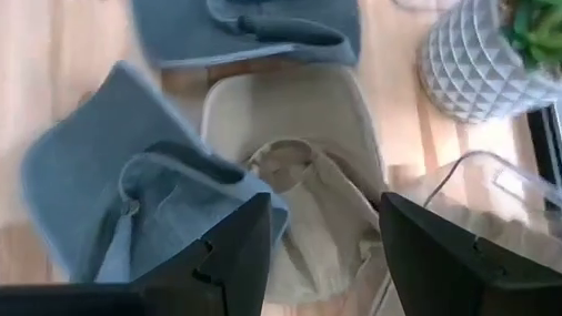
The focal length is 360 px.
Query: Need depth of the potted succulent seen at 513,34 from the camera. Measure in millimeters.
Result: 268 millimetres.
Query: The spot at pixel 149,95 and the tan cap seen at 308,155: which one is nearer to the camera?
Result: The spot at pixel 149,95.
Query: Quick one: depth of the spot at pixel 77,234 (millimeters)?
Result: 293 millimetres.
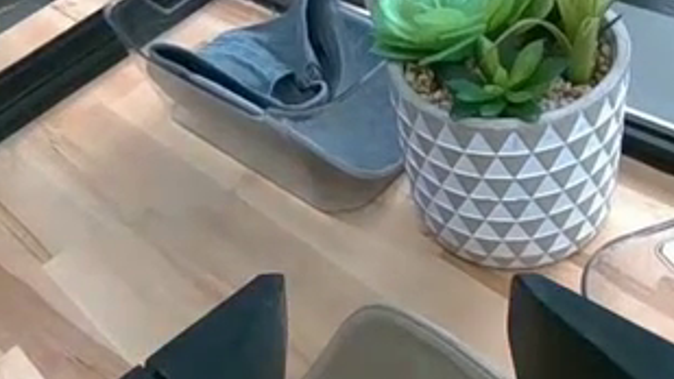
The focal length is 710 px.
Query: Need depth of the spot at pixel 256,153 from the camera. Measure in millimeters.
Result: 541 millimetres.
Query: The spot at pixel 391,42 and the spot at pixel 134,190: which one is nearer to the camera?
Result: The spot at pixel 391,42.
Query: Quick one: depth of the spot at pixel 299,170 (millimeters)?
Result: 509 millimetres.
